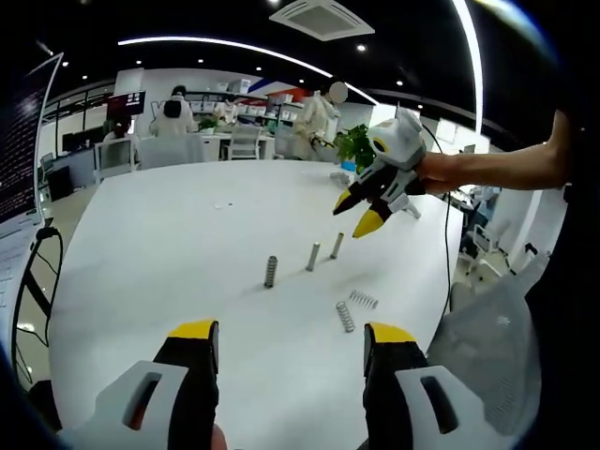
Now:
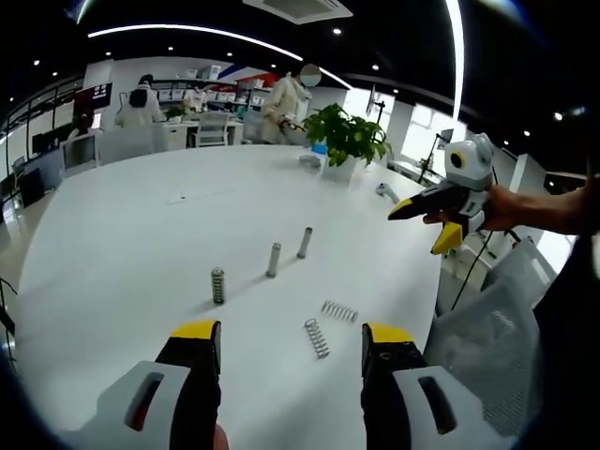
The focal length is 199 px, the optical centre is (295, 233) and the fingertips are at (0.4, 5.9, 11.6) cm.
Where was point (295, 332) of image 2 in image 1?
[328, 313]
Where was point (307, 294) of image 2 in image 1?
[338, 286]
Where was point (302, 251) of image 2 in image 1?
[334, 253]
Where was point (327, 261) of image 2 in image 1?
[355, 261]
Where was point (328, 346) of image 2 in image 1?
[354, 325]
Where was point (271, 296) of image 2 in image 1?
[308, 286]
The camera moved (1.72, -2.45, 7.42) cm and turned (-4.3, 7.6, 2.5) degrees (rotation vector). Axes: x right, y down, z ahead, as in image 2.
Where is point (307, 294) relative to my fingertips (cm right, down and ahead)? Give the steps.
Same point in image 1: (338, 286)
Lens distortion: small
Without the rotation = (338, 286) rotated by (4.3, -7.6, -2.5) degrees = (312, 268)
Shift in y = 268 − 294 = -26 px
Pixels from centre = 268 − 233 = 35 px
Depth = (focal length × move down − pixels from centre × move ahead) ÷ shift = (199 × (-2.45) − 35 × 7.42) ÷ (-26) = (-487.55 − 259.7) ÷ (-26) = -747.25 ÷ (-26) = 28.7 cm
Right of the camera ≈ 1.9 cm
Down from the camera ≈ 9.2 cm
Offset = (right, down, depth) − fingertips = (1.9, 9.2, 28.7) − (0.4, 5.9, 11.6) = (1.5, 3.3, 17.1) cm
Between the fingers? no
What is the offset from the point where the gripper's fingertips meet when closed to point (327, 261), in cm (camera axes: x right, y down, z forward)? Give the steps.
Same point in image 1: (355, 261)
Lens distortion: too large to triangulate
Estimated depth ≈ 35.5 cm
Right of the camera ≈ 5.9 cm
Down from the camera ≈ 5.0 cm
Offset = (right, down, depth) − fingertips = (5.9, 5.0, 35.5) − (0.4, 5.9, 11.6) = (5.5, -0.9, 23.9) cm
Between the fingers? no
